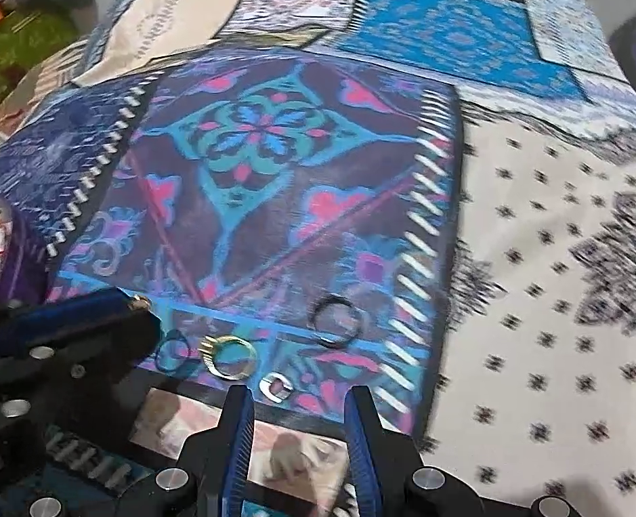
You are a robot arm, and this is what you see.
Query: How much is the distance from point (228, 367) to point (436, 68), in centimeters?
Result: 31.9 centimeters.
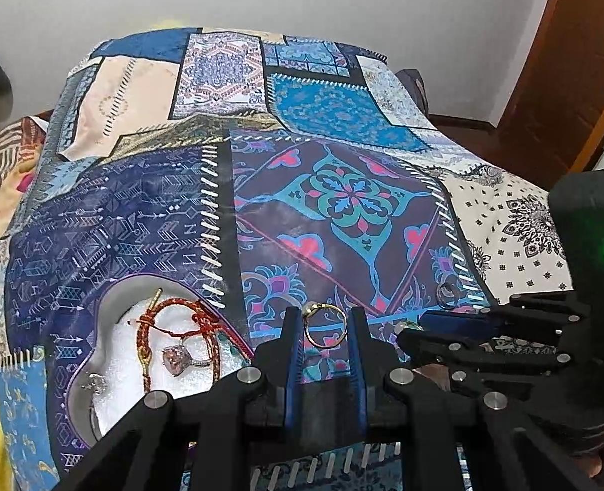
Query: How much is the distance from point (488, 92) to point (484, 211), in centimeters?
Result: 200.4 centimeters.
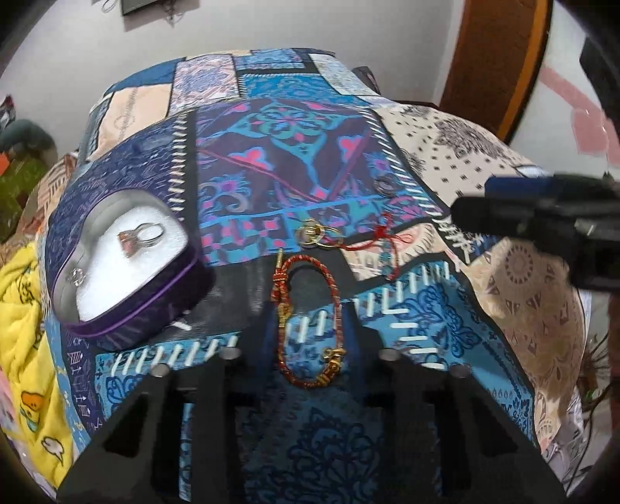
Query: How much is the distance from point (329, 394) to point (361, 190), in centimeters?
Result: 15.3 centimeters.
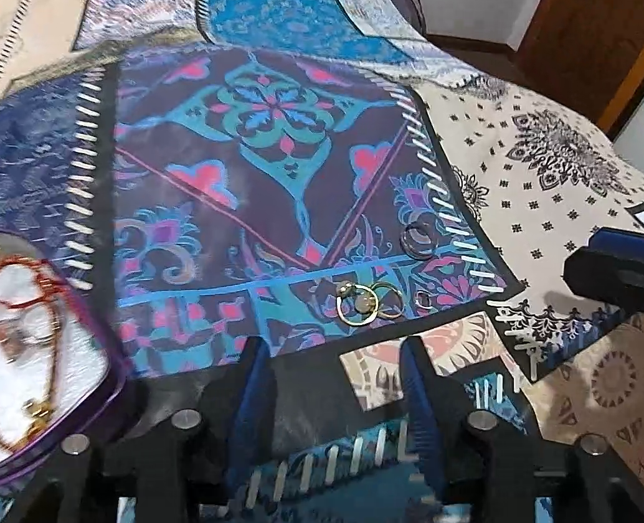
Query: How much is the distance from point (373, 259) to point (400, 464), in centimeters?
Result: 9.8 centimeters.
